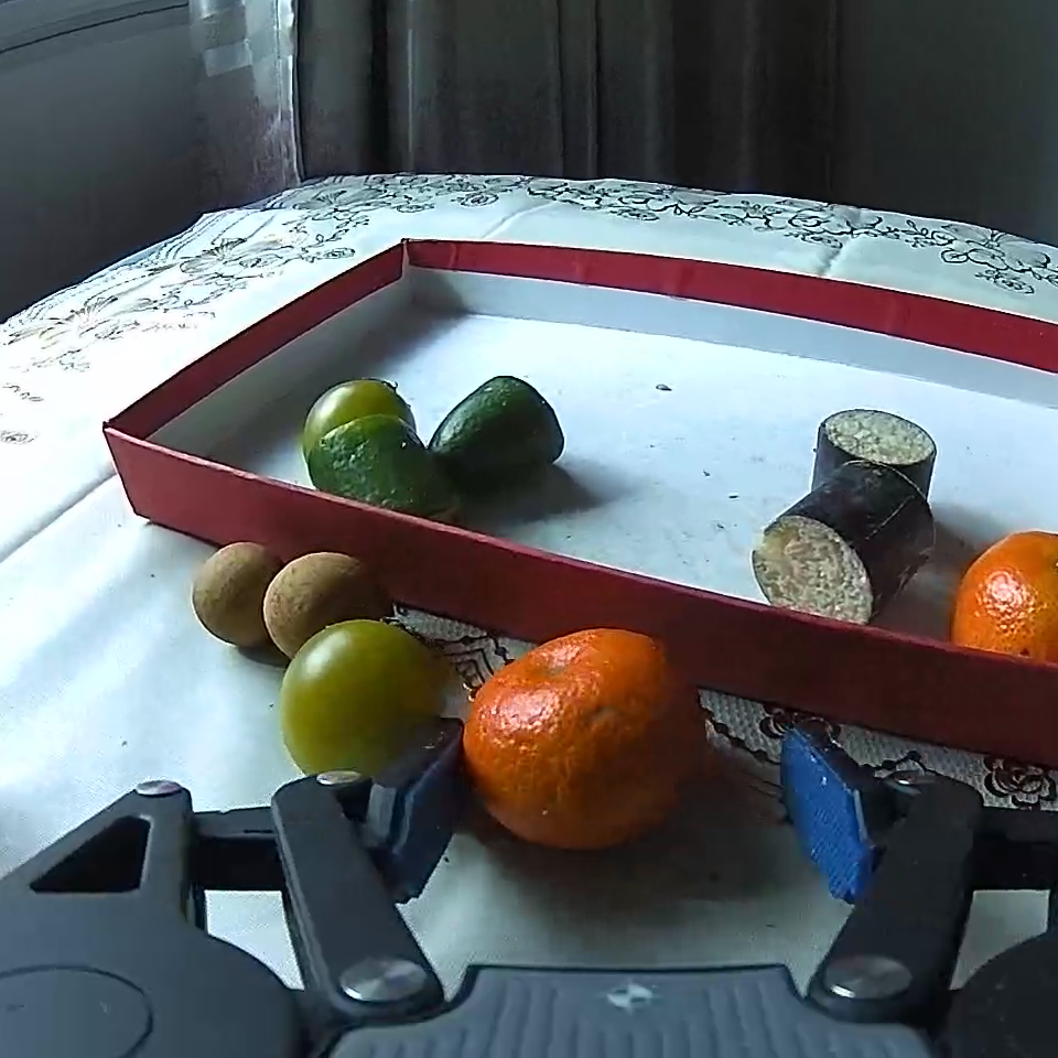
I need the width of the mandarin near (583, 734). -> Maybe 37 millimeters.
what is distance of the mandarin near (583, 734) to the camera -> Maybe 117 millimeters.
